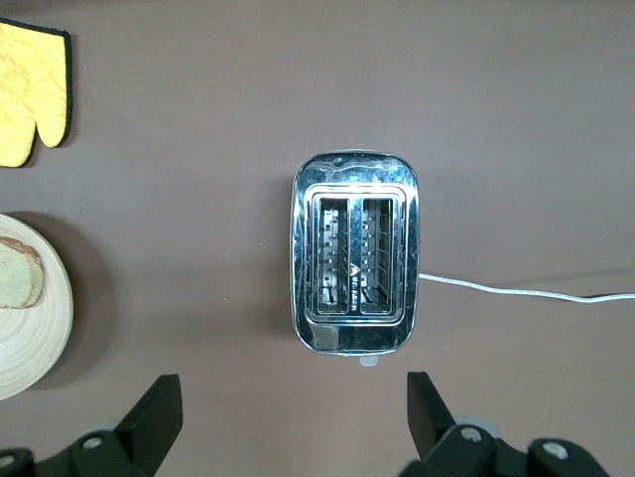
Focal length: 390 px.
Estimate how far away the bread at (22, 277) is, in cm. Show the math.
Actual span ≈ 10.7 cm
Opposite edges: (22, 242), (22, 308)
Span in the image = 308 − 242 = 66 px
Depth = focal length × actual span / span in the image = 390 × 10.7 / 66 = 63.2 cm
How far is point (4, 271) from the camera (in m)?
0.601
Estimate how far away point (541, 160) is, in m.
0.629
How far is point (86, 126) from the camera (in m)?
0.623
